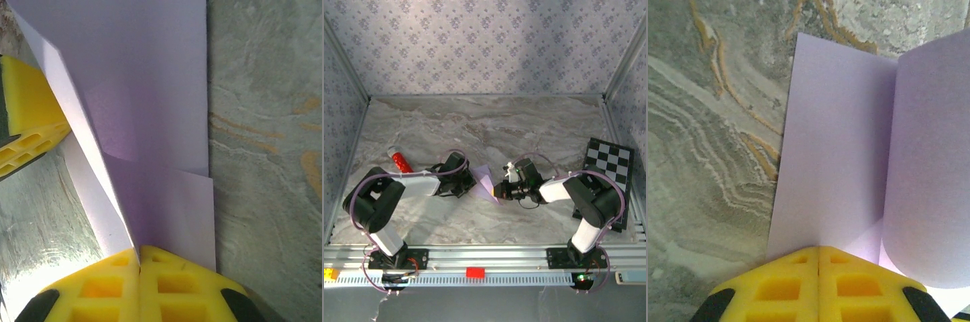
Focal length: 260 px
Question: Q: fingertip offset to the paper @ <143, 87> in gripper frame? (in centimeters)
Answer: 0.1 right, then 5.8 up, then 1.5 forward

